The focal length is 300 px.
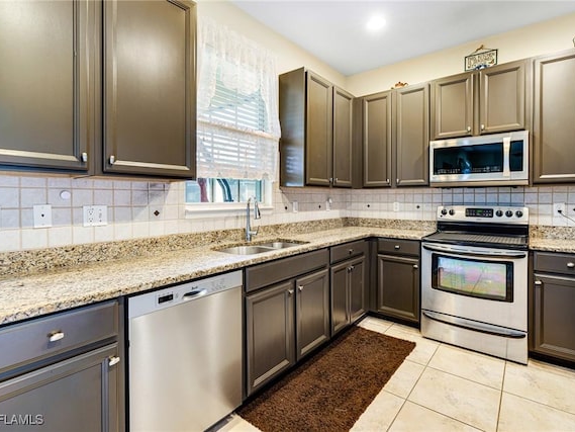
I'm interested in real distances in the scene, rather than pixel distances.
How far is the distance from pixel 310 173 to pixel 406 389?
6.11 feet

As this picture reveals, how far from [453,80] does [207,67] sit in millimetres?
2220

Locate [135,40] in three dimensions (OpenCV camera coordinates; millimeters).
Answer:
(-771, -892, 1577)

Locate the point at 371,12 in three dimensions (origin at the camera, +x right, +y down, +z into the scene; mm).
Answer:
(711, -1714, 2543)

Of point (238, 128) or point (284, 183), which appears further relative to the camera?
point (284, 183)

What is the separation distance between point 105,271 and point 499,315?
2.79m

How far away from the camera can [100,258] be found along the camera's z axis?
1.76 meters

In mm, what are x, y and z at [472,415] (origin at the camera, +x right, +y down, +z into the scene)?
(1089, 1170, 1751)

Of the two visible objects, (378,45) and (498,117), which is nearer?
(498,117)

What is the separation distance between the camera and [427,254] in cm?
273

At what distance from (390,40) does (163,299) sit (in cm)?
311

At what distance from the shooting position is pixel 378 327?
9.79ft

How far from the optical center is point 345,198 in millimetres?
3956

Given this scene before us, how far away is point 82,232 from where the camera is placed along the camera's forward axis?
1.71 metres

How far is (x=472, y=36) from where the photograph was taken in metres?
2.92

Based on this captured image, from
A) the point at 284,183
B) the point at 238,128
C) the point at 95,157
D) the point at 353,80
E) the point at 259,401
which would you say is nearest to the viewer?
the point at 95,157

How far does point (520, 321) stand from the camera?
231cm

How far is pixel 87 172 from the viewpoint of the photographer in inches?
56.5

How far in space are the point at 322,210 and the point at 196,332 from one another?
2.31 meters

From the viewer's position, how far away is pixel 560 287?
2.18 meters

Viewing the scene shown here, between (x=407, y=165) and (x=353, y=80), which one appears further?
(x=353, y=80)

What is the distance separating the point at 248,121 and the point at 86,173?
145cm

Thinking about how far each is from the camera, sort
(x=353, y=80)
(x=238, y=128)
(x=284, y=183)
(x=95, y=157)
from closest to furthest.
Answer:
(x=95, y=157) → (x=238, y=128) → (x=284, y=183) → (x=353, y=80)
